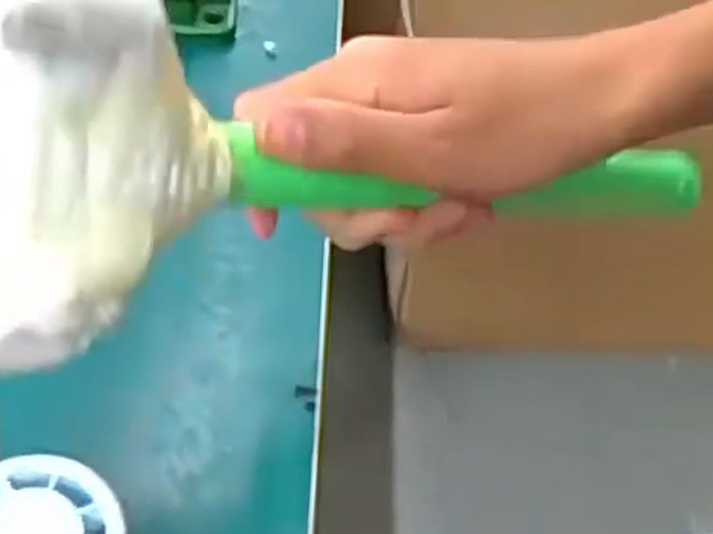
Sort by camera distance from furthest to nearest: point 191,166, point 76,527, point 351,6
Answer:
point 351,6, point 76,527, point 191,166

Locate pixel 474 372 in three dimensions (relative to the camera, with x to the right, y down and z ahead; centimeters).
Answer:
(15.3, 13.7, 132.3)

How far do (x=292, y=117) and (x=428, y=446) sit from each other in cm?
107.3

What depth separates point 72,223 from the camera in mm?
248

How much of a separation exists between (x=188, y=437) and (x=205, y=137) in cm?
15.9

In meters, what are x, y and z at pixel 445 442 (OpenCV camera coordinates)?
(0.115, 0.229, 1.330)

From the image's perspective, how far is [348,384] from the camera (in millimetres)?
1301

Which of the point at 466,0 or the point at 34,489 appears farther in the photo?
the point at 466,0

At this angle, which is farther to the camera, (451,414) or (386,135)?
(451,414)

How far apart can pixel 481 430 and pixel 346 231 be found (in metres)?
1.021

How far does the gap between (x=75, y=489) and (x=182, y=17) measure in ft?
0.984

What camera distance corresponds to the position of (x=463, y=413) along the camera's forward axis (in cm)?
132.7

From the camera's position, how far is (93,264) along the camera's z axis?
258 mm

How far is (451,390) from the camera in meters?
1.323

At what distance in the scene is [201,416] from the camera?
15.56 inches

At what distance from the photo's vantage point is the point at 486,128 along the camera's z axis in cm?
31.3

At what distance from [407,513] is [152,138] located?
3.708 ft

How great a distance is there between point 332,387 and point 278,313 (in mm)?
883

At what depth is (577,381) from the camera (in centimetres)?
132.8

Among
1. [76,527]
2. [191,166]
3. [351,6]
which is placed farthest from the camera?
[351,6]

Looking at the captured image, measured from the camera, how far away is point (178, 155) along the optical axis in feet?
0.860

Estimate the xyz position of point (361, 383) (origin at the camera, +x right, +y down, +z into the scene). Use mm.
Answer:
(5, 150, 1304)

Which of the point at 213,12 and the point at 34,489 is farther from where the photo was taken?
the point at 213,12
